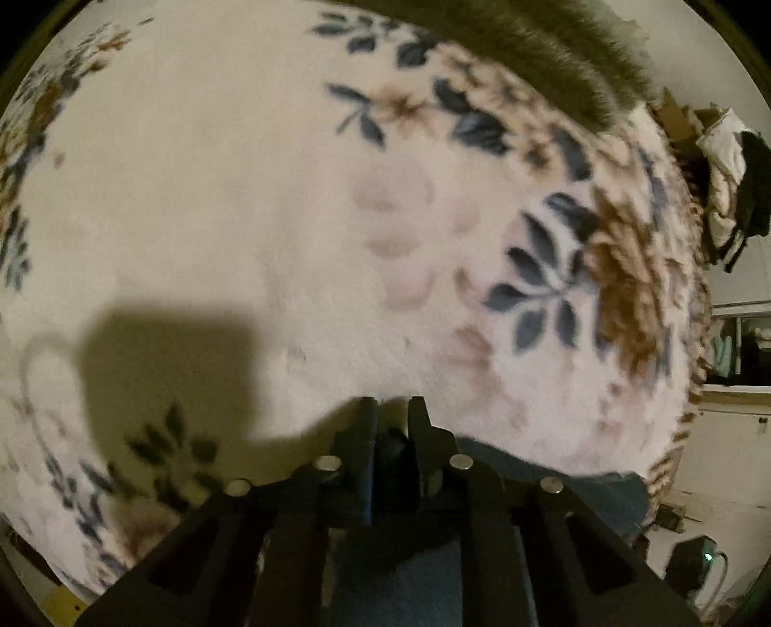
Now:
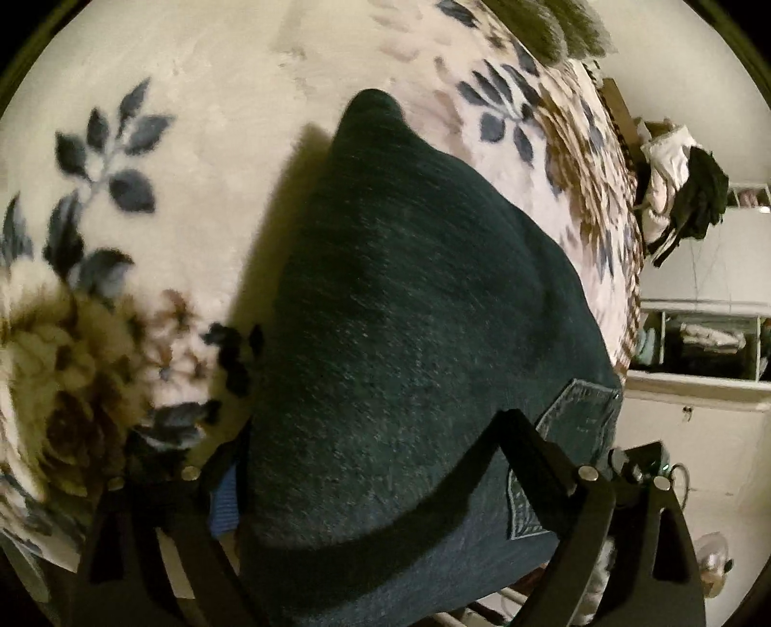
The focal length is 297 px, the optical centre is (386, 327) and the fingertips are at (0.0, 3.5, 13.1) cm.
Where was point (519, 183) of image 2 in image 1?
[557, 376]
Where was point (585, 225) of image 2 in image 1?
[636, 356]
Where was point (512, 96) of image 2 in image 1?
[557, 253]
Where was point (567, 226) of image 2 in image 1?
[611, 382]
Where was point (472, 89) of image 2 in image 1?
[505, 287]
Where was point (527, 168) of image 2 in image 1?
[569, 352]
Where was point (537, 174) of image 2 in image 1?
[581, 351]
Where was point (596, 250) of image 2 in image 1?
[647, 372]
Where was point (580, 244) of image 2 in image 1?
[627, 385]
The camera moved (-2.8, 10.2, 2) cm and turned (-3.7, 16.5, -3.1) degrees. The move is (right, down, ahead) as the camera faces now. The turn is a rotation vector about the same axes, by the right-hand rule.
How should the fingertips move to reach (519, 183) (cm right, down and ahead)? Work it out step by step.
Match in image 1: (557, 376)
Lens distortion: too large to triangulate
Depth by eye ≈ 13.9 cm
Right of the camera ≈ 7.4 cm
Down from the camera ≈ -8.1 cm
Offset = (right, down, depth) − fingertips = (7.4, -8.1, 13.9) − (0.0, 3.5, 13.1) = (7.4, -11.6, 0.8) cm
Between the fingers? no
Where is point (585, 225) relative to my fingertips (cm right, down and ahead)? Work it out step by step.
Match in image 1: (636, 356)
Lens distortion: too large to triangulate
Depth by eye ≈ 19.0 cm
Right of the camera ≈ 16.1 cm
Down from the camera ≈ -8.2 cm
Offset = (right, down, depth) − fingertips = (16.1, -8.2, 19.0) − (0.0, 3.5, 13.1) = (16.1, -11.7, 5.9) cm
Between the fingers? no
